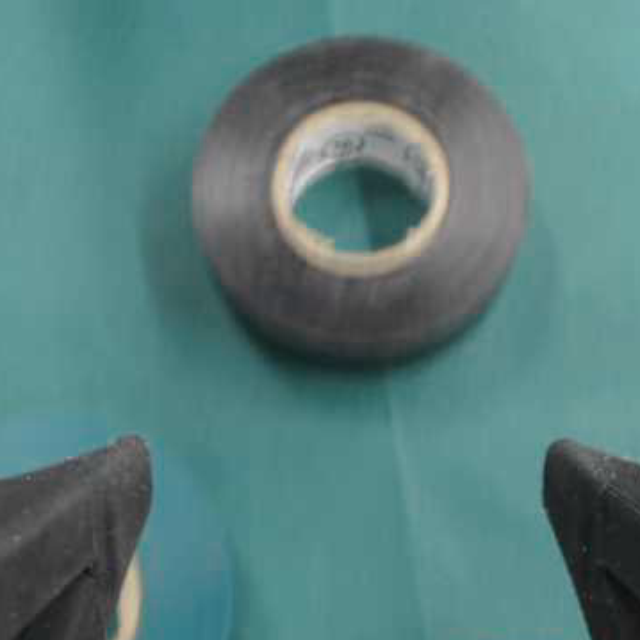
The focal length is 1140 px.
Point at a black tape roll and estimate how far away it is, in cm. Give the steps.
Position in the image: (337, 102)
Edges: (205, 137), (511, 260)
Size in pixels = sqrt((511 - 205)**2 + (260 - 137)**2) = 330 px
Real size ~ 6.7 cm
Distance from the camera = focal length * real size / size in pixels = 1140 * 6.7 / 330 = 23.1 cm
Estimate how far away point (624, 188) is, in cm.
25.3
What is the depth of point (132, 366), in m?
0.242
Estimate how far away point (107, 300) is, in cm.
24.6
